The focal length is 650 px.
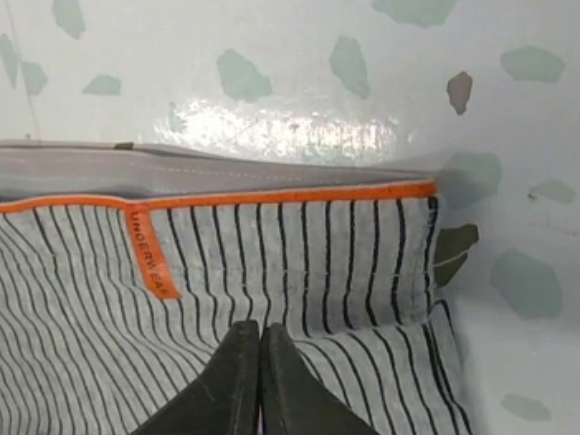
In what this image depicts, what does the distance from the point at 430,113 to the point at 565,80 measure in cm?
2.7

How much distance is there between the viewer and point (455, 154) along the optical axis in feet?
0.472

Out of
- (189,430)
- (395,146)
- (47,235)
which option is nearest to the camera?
(189,430)

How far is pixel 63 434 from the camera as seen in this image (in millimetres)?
251

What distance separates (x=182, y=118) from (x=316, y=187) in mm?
42

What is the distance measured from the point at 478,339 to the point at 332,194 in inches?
2.02

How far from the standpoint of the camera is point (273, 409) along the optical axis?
0.093 m

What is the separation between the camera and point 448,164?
0.145 metres

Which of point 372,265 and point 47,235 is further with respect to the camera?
point 47,235

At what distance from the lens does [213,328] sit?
0.190m

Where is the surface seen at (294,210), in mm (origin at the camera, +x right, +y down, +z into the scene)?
(1, -1, 160)

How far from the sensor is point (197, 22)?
0.157m

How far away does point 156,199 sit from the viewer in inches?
6.81

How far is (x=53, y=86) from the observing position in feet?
0.605

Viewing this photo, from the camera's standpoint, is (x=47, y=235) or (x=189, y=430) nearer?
(x=189, y=430)

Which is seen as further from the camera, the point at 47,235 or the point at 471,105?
the point at 47,235

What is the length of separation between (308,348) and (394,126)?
6.5cm

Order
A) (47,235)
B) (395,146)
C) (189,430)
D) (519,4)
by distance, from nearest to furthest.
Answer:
(189,430), (519,4), (395,146), (47,235)

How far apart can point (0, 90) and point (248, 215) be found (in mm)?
90

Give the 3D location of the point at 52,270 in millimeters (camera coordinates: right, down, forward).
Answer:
(-79, 17, 212)

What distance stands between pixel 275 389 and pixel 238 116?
8.2cm

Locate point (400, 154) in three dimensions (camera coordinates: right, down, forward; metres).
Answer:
(0.025, -0.014, 0.149)

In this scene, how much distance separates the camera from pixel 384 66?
143mm
